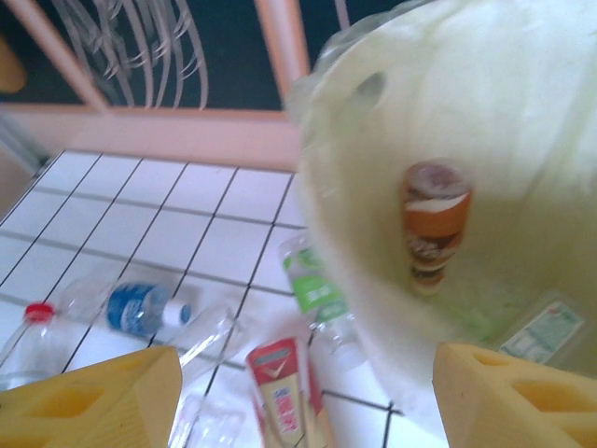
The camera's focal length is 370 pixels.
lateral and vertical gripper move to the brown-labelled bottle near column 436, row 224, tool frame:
0.12m right and 0.07m down
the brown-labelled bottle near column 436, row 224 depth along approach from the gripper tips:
0.22m
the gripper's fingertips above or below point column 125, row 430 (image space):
above
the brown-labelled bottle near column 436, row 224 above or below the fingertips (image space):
above
